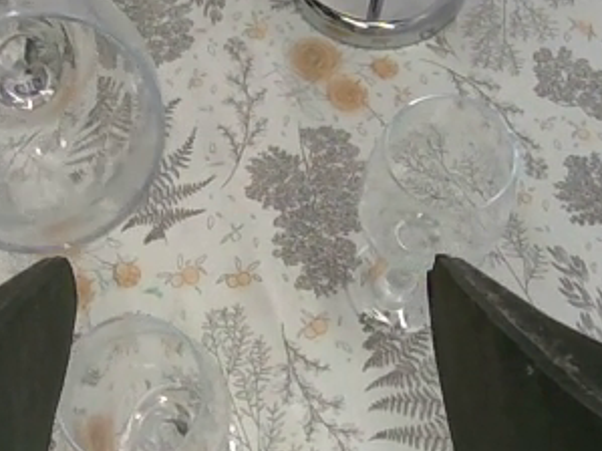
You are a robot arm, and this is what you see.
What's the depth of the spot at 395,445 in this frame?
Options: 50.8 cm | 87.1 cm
50.8 cm
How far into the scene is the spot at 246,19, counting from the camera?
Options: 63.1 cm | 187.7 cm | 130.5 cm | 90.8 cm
63.1 cm
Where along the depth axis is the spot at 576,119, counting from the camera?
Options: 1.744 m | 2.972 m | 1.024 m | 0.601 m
0.601 m
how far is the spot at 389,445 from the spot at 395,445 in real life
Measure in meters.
0.004 m
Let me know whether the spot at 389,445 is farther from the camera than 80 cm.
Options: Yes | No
No
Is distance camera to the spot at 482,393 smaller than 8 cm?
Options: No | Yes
No
